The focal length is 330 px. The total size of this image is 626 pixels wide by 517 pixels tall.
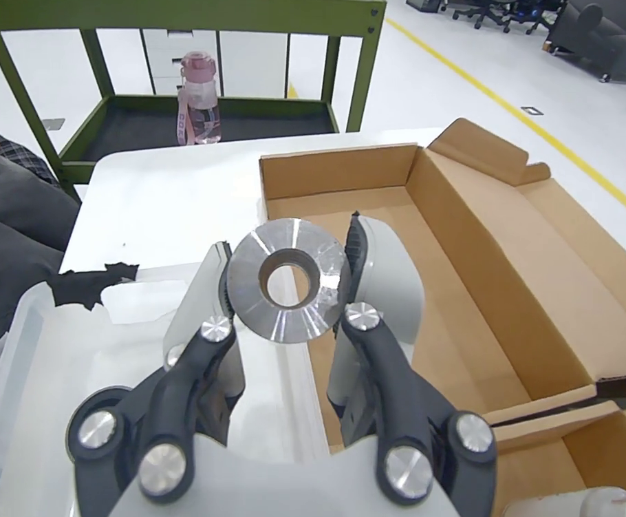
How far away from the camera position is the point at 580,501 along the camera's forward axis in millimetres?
173

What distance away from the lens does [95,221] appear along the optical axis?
0.403 metres

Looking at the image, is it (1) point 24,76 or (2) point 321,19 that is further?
(1) point 24,76

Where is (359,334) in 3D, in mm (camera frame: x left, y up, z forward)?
(-12, -20, 87)

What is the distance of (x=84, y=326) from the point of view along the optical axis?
0.908 ft

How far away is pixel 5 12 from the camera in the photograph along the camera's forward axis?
443mm

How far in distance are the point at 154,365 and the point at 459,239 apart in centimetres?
34.0

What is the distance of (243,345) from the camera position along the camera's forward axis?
315mm

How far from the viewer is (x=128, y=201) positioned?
1.405ft

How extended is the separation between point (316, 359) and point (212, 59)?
0.723 m

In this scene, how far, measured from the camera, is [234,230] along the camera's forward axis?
0.406 metres

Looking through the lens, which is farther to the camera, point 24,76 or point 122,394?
point 24,76

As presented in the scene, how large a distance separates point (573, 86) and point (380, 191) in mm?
3075

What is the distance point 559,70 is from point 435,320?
3.513 m

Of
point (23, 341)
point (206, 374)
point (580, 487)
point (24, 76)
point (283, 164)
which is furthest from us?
point (24, 76)

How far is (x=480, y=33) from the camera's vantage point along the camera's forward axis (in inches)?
125.29

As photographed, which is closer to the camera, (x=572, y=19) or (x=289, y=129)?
(x=289, y=129)

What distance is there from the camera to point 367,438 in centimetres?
6.5

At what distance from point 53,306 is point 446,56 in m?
3.194

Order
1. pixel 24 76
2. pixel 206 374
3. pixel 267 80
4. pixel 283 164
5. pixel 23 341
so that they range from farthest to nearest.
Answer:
pixel 24 76
pixel 267 80
pixel 283 164
pixel 23 341
pixel 206 374

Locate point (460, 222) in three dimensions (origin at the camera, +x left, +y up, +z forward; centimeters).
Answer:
(-16.2, 4.0, 36.5)

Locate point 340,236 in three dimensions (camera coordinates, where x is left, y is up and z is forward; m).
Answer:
(-0.030, 0.027, 0.403)

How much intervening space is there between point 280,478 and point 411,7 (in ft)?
15.822
